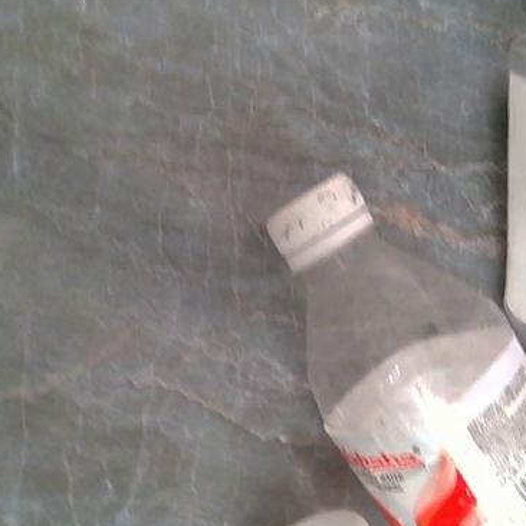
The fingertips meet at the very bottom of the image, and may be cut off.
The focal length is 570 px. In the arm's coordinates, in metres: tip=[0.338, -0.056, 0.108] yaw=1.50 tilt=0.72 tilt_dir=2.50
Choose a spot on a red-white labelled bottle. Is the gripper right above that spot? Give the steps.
Red-white labelled bottle: at (427, 436)
Where the gripper would land: (120, 460)
Offset right in the picture ≈ 0.075 m
Offset up in the picture ≈ 0.008 m
Picture right, in the arm's axes = (cos(yaw), sin(yaw)) = (cos(1.50), sin(1.50)) = (0.071, 0.997)
Picture up, in the arm's axes = (-sin(yaw), cos(yaw)) = (-0.997, 0.071)
Move = offset right · picture right + offset up · picture up = 0.075 · (0.071, 0.997) + 0.008 · (-0.997, 0.071) = (-0.003, 0.075) m
New position = tip + move = (0.338, -0.056) + (-0.003, 0.075) = (0.335, 0.019) m
Distance to move = √((-0.003)² + 0.075²) = 0.075 m
Lined up (within 0.02 m)? 0.075 ≥ 0.02, so no
